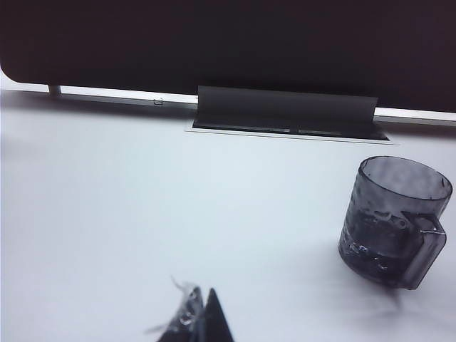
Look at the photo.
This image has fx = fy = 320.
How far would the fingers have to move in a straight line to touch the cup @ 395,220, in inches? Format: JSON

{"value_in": 8.9}

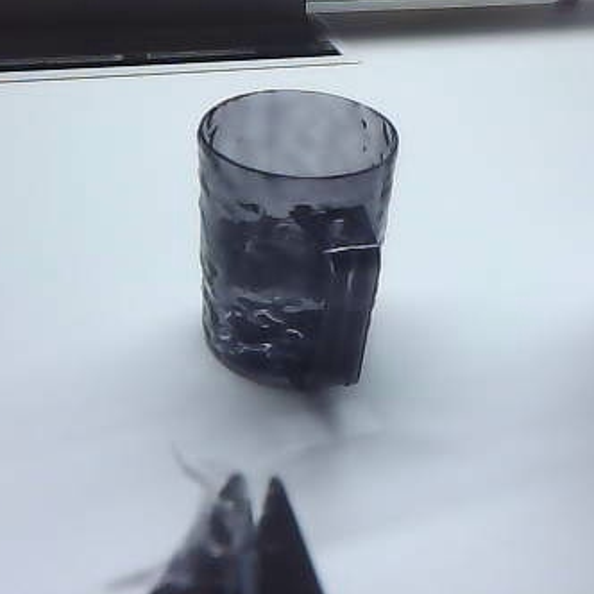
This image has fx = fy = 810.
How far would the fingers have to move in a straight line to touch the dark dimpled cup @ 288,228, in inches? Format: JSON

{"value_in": 7.7}

